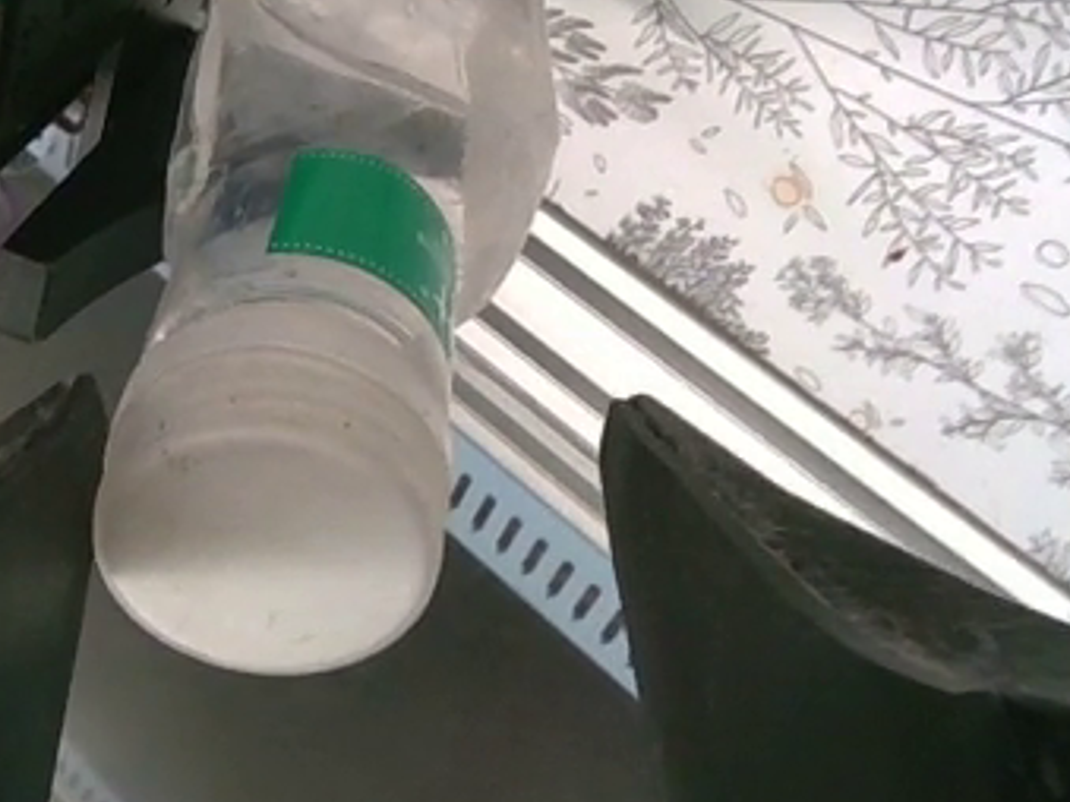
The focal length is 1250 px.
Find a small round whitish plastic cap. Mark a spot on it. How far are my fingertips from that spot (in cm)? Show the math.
Where the fingertips would meet: at (351, 411), depth ≈ 14.9 cm
Small round whitish plastic cap: at (279, 446), depth ≈ 13.1 cm
Ahead = object depth − fingertip depth = 13.1 − 14.9 = -1.8 cm
Right of the fingertips ≈ -0.7 cm
Down from the fingertips ≈ 0.2 cm
Straight-line distance = √(ahead² + right² + down²) = √((-1.8)² + (-0.7)² + 0.2²) = 1.9 cm
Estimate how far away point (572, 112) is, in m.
0.348
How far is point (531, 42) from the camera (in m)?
0.220
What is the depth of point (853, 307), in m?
0.314
